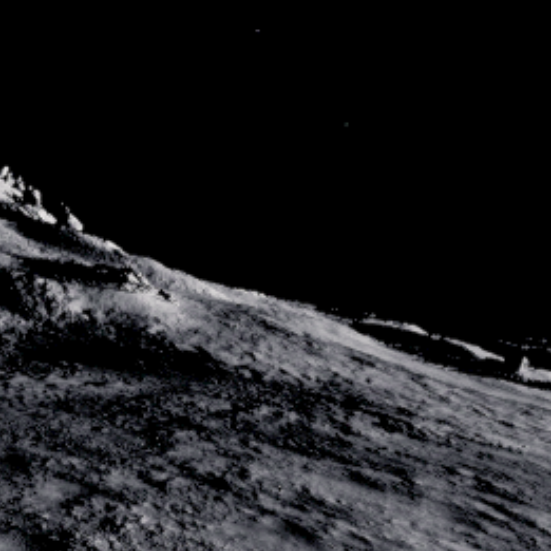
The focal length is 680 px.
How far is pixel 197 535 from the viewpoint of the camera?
7.24 meters

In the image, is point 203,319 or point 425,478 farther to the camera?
point 203,319

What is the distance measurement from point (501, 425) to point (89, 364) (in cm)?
1560

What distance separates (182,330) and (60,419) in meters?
26.4

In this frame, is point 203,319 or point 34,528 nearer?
point 34,528

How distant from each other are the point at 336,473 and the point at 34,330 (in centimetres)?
2442

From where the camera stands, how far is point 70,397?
1673 centimetres

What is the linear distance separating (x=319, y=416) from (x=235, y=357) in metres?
14.2

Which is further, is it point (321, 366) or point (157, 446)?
point (321, 366)

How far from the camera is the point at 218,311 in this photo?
5132 cm

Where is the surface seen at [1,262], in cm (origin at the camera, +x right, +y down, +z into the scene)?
(-1819, -78, 4291)

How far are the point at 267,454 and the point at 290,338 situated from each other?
1291 inches

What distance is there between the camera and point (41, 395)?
16.4 m

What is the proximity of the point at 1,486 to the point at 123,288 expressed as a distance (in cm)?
3857

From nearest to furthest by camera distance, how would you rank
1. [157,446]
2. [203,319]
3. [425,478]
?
[157,446], [425,478], [203,319]

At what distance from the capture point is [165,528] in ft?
23.8

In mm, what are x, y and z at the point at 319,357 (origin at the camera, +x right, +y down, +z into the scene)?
(2359, 4801, 40101)

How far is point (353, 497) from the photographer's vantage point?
10.6 metres

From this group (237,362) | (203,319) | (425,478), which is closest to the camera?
(425,478)

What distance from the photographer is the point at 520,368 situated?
2726 inches

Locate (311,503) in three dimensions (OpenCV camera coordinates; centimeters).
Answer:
(45, 323, 984)

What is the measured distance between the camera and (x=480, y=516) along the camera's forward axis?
35.6 feet

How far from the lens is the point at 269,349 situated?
128ft
